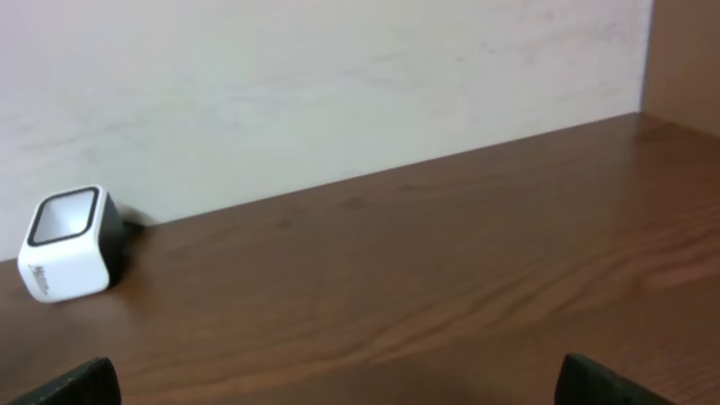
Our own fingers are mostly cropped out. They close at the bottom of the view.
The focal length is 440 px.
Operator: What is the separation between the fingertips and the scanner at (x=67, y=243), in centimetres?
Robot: 44.8 cm.
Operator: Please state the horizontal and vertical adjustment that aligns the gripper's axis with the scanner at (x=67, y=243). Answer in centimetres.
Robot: 27.8 cm to the left and 11.9 cm down.
